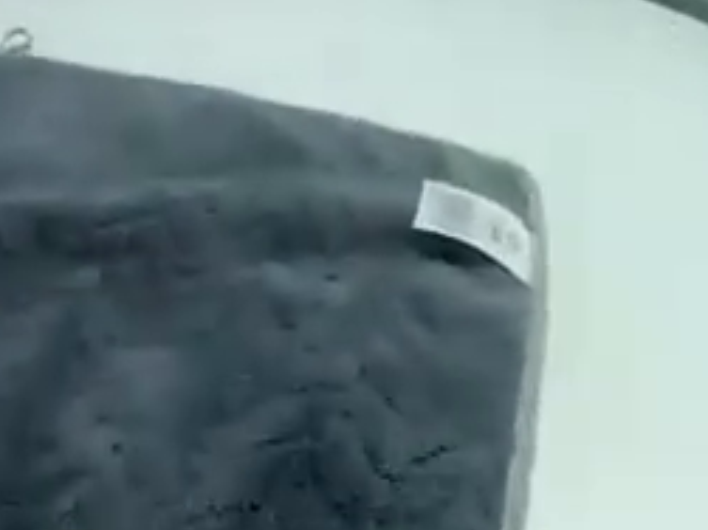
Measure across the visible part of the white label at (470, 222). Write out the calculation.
Physical size ≈ 5.3 cm
Edge pixels: (419, 197), (535, 255)
Size in pixels = √((535 - 419)² + (255 - 197)²) = 130 px
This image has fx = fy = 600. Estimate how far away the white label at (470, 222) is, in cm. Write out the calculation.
Depth = focal length × physical size / size in pixels = 600 × 5.3 / 130 = 24.5 cm
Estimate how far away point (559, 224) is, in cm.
25.4
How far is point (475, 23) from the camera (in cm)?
47.0
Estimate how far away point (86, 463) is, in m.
0.148
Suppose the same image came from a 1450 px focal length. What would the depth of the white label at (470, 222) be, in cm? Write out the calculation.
Depth = focal length × physical size / size in pixels = 1450 × 5.3 / 130 = 59.1 cm
